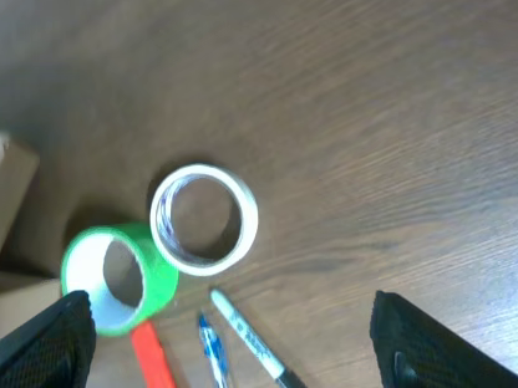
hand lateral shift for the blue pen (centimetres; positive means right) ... -2
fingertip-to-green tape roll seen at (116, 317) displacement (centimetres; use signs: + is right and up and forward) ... -11, -20, 19
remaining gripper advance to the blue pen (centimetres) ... 18
